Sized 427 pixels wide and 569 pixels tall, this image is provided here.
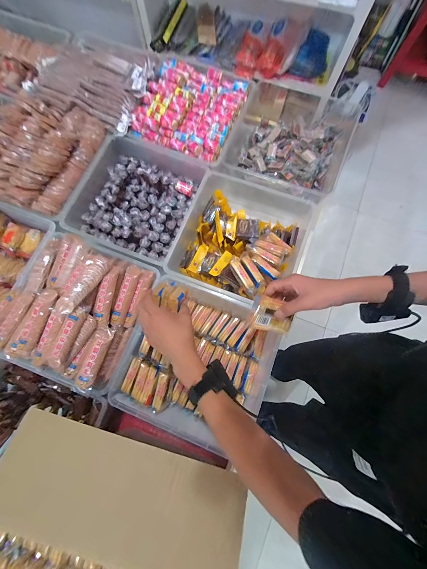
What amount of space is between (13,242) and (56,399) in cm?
39.5

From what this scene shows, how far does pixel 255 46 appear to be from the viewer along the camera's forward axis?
101.5cm

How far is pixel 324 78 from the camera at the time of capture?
1107 mm

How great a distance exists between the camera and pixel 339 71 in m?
1.031

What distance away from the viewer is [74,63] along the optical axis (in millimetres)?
612

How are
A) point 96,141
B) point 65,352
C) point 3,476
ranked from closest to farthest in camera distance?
1. point 3,476
2. point 65,352
3. point 96,141

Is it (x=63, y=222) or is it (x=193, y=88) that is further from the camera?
(x=193, y=88)

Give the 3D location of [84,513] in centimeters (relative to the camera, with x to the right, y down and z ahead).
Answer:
(-15.8, 28.0, 28.9)

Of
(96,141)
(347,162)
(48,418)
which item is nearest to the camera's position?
(48,418)

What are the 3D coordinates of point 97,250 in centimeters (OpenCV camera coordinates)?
(-27.1, -8.0, 55.6)

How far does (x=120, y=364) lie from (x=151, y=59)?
0.773 m

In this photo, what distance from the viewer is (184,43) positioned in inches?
41.97

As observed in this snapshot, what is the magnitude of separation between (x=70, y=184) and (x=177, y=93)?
36.5cm

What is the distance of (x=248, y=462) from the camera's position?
298 millimetres

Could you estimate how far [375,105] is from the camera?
130.9 cm

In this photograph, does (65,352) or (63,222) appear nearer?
(65,352)

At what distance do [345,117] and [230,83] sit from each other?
34.45 inches

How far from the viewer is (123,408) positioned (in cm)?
47.9

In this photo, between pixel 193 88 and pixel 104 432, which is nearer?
pixel 104 432

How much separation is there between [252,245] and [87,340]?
42.1 cm

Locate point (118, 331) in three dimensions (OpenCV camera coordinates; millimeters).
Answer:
(-206, 101, 514)

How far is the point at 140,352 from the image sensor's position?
1.695 ft

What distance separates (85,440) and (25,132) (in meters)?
0.638
